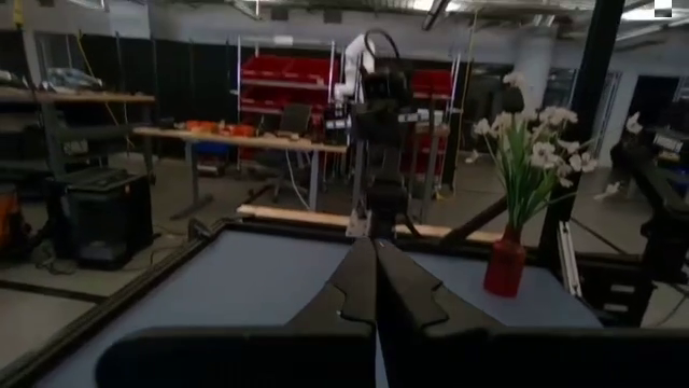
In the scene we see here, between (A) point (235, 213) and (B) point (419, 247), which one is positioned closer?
(B) point (419, 247)

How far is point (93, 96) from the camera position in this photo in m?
3.149

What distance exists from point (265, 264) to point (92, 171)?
92.81 inches

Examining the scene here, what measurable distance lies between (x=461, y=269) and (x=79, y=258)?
7.902ft

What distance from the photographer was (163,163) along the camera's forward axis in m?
4.834

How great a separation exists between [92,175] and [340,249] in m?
2.285

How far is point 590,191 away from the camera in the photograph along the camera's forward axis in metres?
5.095

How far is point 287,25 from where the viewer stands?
443.1cm

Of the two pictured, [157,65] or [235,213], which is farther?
[157,65]

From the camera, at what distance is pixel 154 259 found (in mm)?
2328

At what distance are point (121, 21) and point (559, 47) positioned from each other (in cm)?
562.2

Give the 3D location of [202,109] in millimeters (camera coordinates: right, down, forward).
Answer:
(-1727, -1052, 4167)

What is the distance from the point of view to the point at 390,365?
0.084 meters

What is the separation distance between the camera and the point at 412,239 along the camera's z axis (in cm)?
80.4

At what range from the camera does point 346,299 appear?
67 millimetres

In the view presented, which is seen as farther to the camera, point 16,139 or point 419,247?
point 16,139

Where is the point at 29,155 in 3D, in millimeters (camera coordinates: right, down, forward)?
(-2896, -377, 3148)

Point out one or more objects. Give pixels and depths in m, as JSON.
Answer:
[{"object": "white flowers", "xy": [540, 153], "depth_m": 0.496}, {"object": "red vase", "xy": [504, 268], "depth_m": 0.615}]
